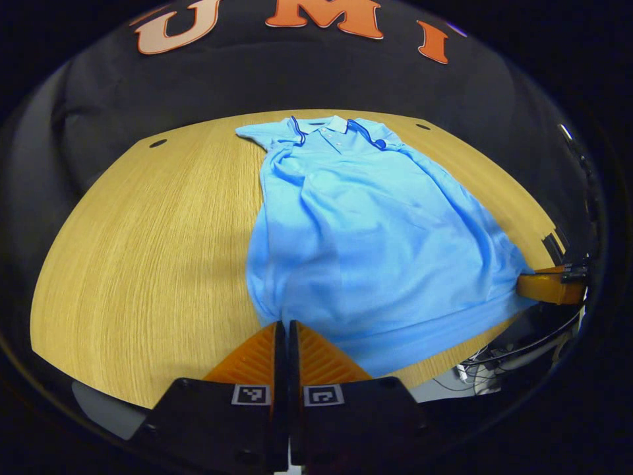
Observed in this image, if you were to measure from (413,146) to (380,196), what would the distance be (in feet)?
0.948

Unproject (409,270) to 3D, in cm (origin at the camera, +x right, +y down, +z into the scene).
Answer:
(8.5, 3.3, 17.8)

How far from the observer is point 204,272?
177mm

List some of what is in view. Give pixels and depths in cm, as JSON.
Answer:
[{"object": "wooden table", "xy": [142, 244], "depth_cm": 19.0}, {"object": "square black-and-white marker tags", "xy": [323, 395], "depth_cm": 6.0}]

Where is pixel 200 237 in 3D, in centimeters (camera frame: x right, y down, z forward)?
(-12.5, 0.0, 20.4)

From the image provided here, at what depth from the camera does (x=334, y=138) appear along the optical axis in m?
0.376

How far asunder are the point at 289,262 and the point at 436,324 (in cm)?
14.7

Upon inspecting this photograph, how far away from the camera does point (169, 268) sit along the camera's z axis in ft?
0.573

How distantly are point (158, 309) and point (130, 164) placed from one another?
465 mm

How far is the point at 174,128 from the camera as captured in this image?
483 mm

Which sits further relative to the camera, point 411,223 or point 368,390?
point 411,223

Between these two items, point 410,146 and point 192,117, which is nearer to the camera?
point 410,146

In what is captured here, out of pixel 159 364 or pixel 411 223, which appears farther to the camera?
pixel 411 223

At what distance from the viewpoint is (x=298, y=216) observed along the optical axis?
0.708 feet

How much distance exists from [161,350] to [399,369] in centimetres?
19.9

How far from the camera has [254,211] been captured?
0.234 metres

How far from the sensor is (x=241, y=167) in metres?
0.302

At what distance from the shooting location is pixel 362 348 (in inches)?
5.35
